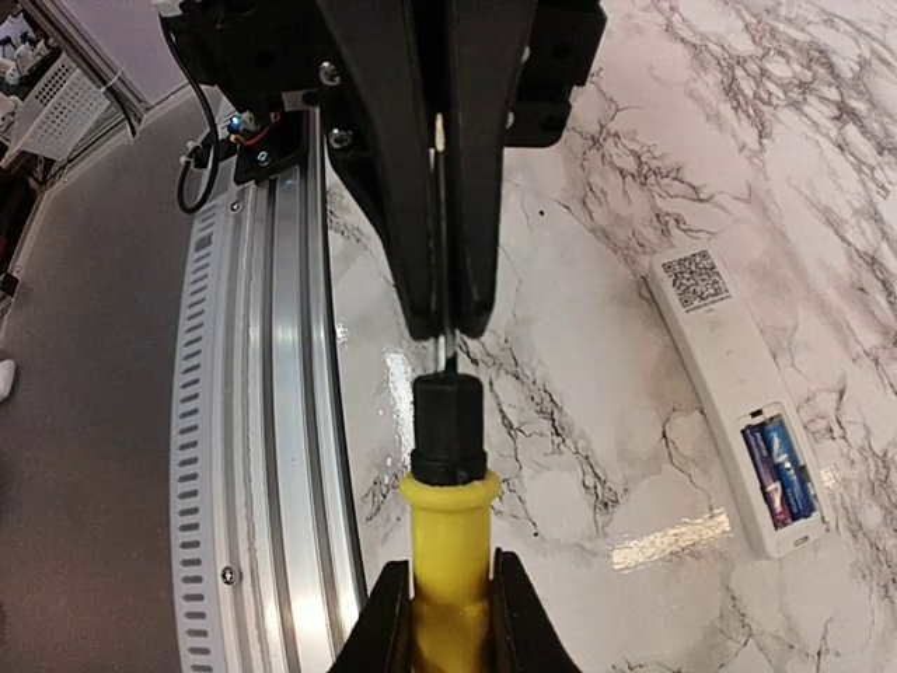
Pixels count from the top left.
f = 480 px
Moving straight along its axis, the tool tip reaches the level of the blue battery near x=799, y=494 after 44 millimetres.
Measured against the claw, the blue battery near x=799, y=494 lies right.
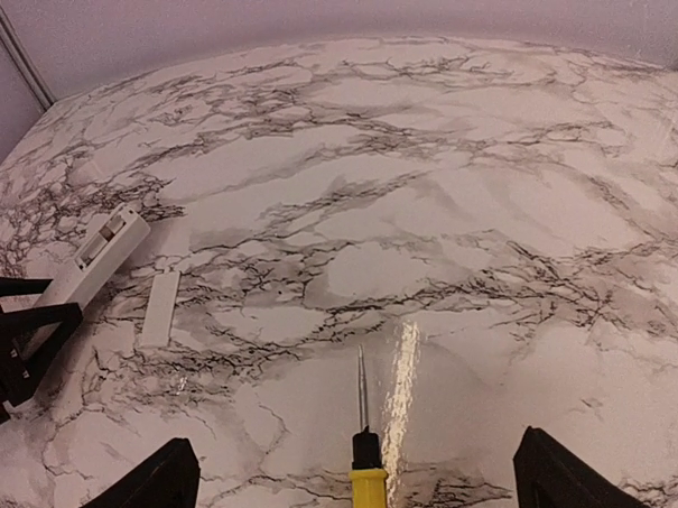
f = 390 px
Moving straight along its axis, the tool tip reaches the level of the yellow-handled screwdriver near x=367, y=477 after 40 millimetres.
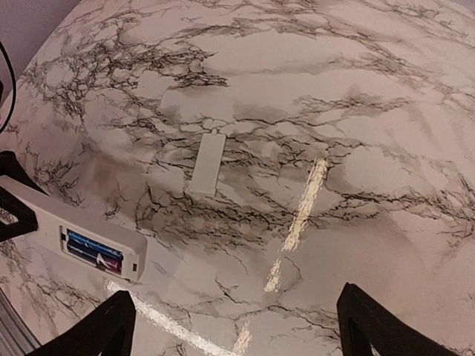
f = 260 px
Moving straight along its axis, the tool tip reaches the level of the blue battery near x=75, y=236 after 51 millimetres.
